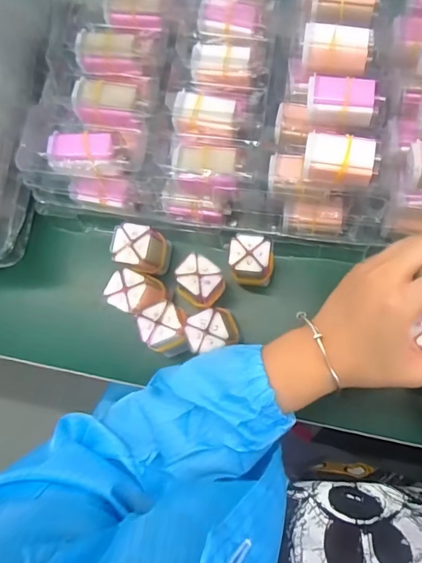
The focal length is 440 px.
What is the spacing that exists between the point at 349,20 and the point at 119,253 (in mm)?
288

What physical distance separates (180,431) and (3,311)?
15.47 inches

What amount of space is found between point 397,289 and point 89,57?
1.170 ft

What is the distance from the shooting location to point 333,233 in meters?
0.390

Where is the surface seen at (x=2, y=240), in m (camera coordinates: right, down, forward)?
(-0.181, -0.039, 0.432)

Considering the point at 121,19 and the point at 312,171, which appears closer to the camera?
the point at 312,171

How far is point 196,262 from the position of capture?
37.5 centimetres

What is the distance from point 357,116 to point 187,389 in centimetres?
25.4

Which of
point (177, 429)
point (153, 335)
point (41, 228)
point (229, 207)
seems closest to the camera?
point (177, 429)

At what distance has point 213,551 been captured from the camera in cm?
19.5

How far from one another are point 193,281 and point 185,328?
38mm

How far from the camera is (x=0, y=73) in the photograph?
0.435 metres

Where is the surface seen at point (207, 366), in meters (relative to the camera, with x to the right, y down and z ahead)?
(0.001, 0.061, 0.329)

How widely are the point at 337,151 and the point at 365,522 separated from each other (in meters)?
0.259

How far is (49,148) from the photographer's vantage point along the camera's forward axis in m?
0.408

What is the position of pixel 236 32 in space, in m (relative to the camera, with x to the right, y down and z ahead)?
(0.028, -0.239, 0.411)

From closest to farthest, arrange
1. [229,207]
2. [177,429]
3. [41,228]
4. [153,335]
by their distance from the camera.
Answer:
[177,429] → [153,335] → [229,207] → [41,228]

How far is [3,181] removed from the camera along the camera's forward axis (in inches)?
16.57

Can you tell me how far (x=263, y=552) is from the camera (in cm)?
21.1

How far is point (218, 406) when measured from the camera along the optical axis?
0.306 m

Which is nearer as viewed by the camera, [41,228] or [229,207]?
[229,207]

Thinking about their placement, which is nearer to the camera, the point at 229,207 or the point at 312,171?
the point at 312,171

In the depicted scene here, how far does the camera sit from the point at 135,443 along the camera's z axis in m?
0.313
